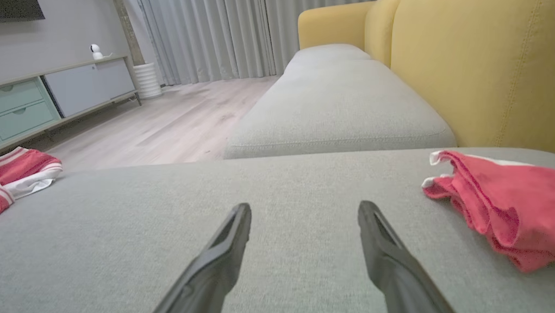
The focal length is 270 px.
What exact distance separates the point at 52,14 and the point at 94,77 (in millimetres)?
684

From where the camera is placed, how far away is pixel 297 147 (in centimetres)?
60.9

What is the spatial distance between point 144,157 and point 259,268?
1594 millimetres

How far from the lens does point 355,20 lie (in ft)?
8.370

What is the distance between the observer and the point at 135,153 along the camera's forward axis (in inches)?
67.15

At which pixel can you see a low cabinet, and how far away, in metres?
(33, 103), 1.981 metres

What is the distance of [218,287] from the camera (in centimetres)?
7.4

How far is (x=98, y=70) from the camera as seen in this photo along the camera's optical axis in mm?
2539

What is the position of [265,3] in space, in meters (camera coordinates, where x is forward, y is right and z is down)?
(3.460, -0.134, -1.829)

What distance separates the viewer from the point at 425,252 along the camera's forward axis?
212 millimetres

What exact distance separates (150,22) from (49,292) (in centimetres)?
424.2

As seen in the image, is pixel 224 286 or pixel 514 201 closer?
pixel 224 286

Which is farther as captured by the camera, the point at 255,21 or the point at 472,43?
the point at 255,21

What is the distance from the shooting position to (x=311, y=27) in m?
2.715

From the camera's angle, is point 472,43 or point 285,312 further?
point 472,43

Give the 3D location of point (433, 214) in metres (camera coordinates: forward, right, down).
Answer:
(0.254, 0.159, 0.058)

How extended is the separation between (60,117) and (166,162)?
126.4 centimetres

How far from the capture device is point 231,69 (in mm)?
3851
